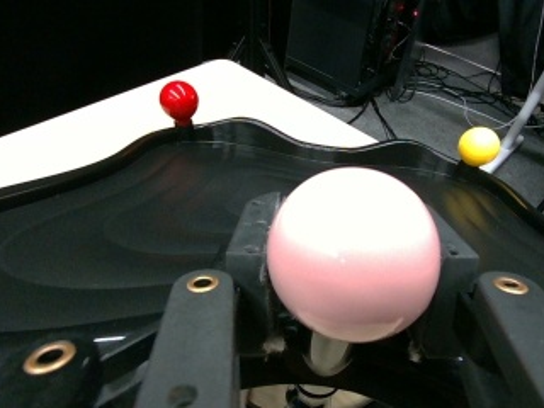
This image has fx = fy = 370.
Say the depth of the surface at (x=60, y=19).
105.8 cm
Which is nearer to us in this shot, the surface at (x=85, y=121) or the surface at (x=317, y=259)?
the surface at (x=317, y=259)
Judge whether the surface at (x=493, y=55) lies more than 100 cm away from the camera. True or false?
true
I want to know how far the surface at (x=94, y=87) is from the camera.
123.4 cm
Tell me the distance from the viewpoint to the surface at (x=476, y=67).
188.9 cm
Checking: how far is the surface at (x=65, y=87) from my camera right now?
115.8 cm
